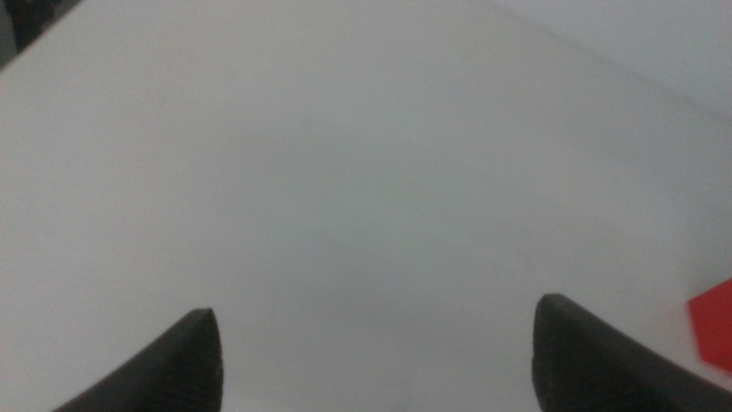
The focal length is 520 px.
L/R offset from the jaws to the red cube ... 24.3 centimeters right
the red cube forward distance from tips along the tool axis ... 22.0 centimeters
